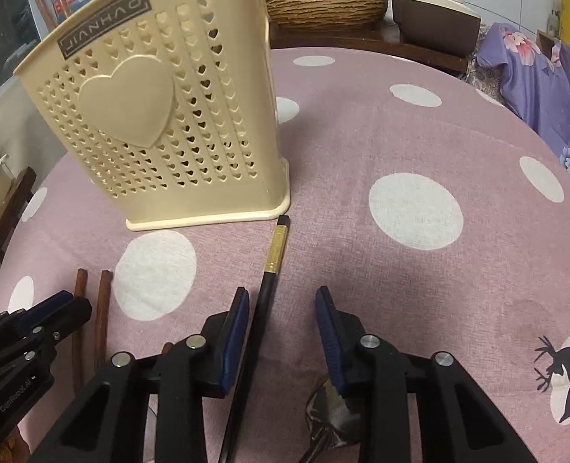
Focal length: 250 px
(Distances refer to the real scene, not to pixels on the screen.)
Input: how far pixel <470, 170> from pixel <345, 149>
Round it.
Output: Estimated: 11 cm.
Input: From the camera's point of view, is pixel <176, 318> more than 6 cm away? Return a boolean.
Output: True
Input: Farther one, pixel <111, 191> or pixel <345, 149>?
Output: Looks like pixel <345, 149>.
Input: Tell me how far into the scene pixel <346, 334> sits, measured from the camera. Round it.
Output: 8 cm.
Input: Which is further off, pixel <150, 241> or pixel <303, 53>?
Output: Farther: pixel <303, 53>
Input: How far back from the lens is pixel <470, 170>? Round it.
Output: Somewhere near 17 cm.
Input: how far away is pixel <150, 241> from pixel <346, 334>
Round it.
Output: About 15 cm apart.
